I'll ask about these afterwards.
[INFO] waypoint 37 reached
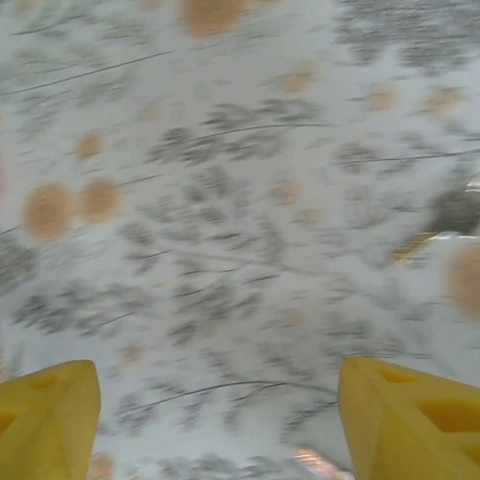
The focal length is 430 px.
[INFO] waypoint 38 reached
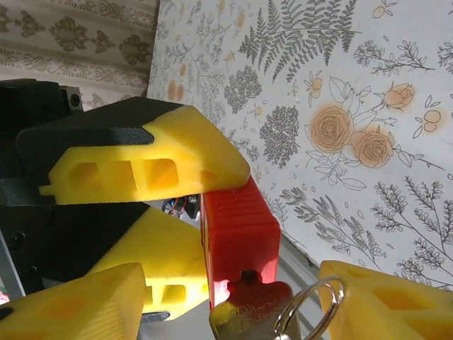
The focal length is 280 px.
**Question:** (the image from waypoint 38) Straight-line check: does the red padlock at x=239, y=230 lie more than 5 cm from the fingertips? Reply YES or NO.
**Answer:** NO

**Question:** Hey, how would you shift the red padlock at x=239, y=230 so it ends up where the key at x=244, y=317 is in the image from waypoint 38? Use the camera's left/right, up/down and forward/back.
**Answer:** Right 0.1 cm, then down 2.3 cm, then back 0.3 cm

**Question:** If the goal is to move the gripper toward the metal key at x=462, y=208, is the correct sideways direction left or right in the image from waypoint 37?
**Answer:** Right

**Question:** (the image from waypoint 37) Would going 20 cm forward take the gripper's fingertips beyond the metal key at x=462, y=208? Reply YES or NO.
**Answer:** YES

